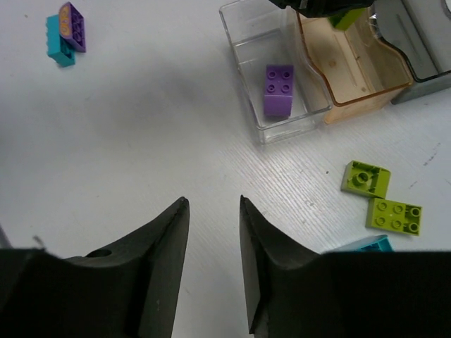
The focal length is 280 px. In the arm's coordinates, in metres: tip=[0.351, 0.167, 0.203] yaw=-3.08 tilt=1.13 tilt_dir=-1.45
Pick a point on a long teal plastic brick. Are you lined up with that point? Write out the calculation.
Long teal plastic brick: pixel (60, 51)
Where the gripper would land if it went straight down: (241, 223)
Gap right in the image ≈ -0.250 m
Gap up in the image ≈ 0.238 m
Image right, in the arm's axes = (cos(yaw), sin(yaw)) = (cos(-3.08), sin(-3.08)) = (-0.998, -0.062)
Image up, in the arm's axes = (-sin(yaw), cos(yaw)) = (0.062, -0.998)
Move = gap right · image right + gap up · image up = -0.250 · (-0.998, -0.062) + 0.238 · (0.062, -0.998) = (0.264, -0.222) m
New position = tip + move = (0.351, 0.167) + (0.264, -0.222) = (0.615, -0.055) m
Length of the move = √(0.264² + (-0.222)²) = 0.345 m
Lined up (within 0.02 m)? 0.345 ≥ 0.02, so no
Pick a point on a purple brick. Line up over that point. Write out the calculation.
Purple brick: pixel (277, 103)
Where the gripper would land if it went straight down: (241, 223)
Gap right in the image ≈ 0.046 m
Gap up in the image ≈ 0.132 m
Image right, in the arm's axes = (cos(yaw), sin(yaw)) = (cos(-3.08), sin(-3.08)) = (-0.998, -0.062)
Image up, in the arm's axes = (-sin(yaw), cos(yaw)) = (0.062, -0.998)
Move = gap right · image right + gap up · image up = 0.046 · (-0.998, -0.062) + 0.132 · (0.062, -0.998) = (-0.038, -0.135) m
New position = tip + move = (0.351, 0.167) + (-0.038, -0.135) = (0.313, 0.032) m
Length of the move = √((-0.038)² + (-0.135)²) = 0.140 m
Lined up before moving (within 0.02 m)? 0.140 ≥ 0.02, so no
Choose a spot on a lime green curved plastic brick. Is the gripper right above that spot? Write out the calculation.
Lime green curved plastic brick: pixel (387, 215)
Where the gripper would land if it went straight down: (241, 223)
Gap right in the image ≈ 0.159 m
Gap up in the image ≈ 0.007 m
Image right, in the arm's axes = (cos(yaw), sin(yaw)) = (cos(-3.08), sin(-3.08)) = (-0.998, -0.062)
Image up, in the arm's axes = (-sin(yaw), cos(yaw)) = (0.062, -0.998)
Move = gap right · image right + gap up · image up = 0.159 · (-0.998, -0.062) + 0.007 · (0.062, -0.998) = (-0.158, -0.017) m
New position = tip + move = (0.351, 0.167) + (-0.158, -0.017) = (0.193, 0.150) m
Length of the move = √((-0.158)² + (-0.017)²) = 0.159 m
Lined up (within 0.02 m)? 0.159 ≥ 0.02, so no
